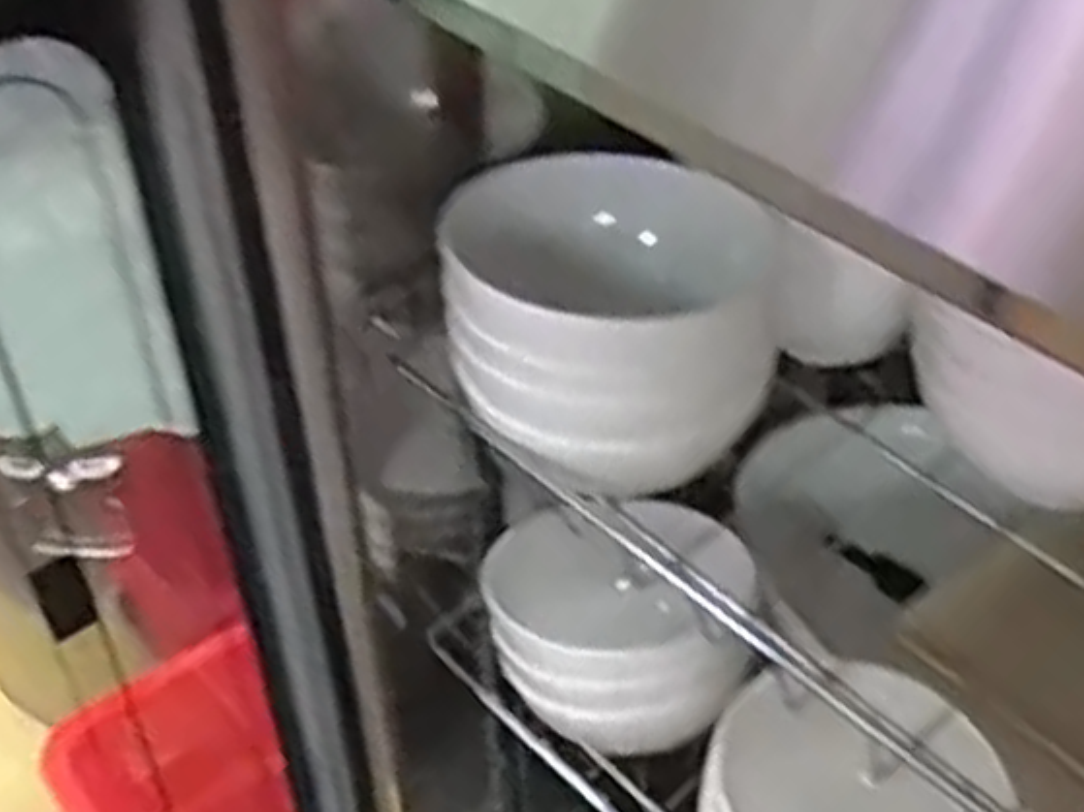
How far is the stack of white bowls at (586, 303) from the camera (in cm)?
50.6
